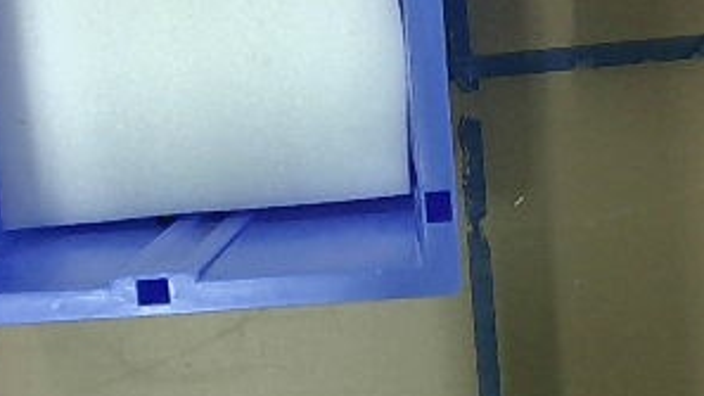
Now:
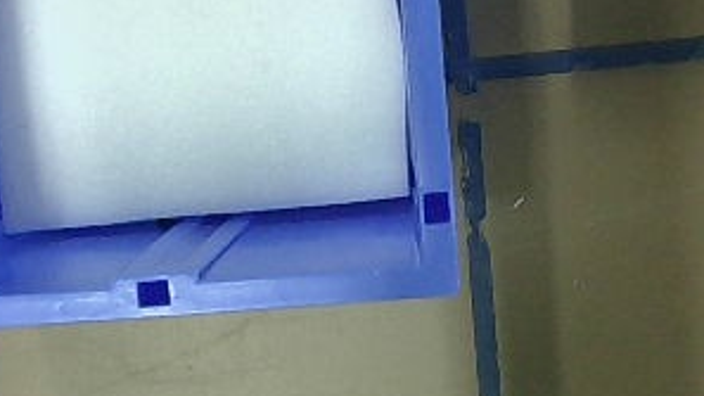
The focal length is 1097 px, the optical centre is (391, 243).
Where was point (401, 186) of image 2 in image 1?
[402, 184]
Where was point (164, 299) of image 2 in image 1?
[164, 298]
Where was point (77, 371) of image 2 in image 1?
[75, 368]
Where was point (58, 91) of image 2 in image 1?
[57, 87]
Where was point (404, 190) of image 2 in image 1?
[404, 188]
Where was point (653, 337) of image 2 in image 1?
[653, 336]
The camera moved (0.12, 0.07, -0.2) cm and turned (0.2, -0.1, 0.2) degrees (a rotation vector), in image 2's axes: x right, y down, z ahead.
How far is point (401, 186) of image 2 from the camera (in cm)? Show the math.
Same point in image 1: (402, 184)
Lens distortion: small
Without the rotation = (402, 184) rotated by (-0.2, 0.1, -0.2) degrees = (404, 188)
Parallax in x = 404 - 401 = 3 px, too small to triangulate
Depth ~ 43.9 cm
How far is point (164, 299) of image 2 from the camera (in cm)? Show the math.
Same point in image 1: (164, 298)
Lens distortion: small
Without the rotation = (164, 298) rotated by (-0.2, 0.1, -0.2) degrees = (166, 303)
Parallax in y = 303 - 299 = 4 px, too small to triangulate
Depth ~ 34.8 cm
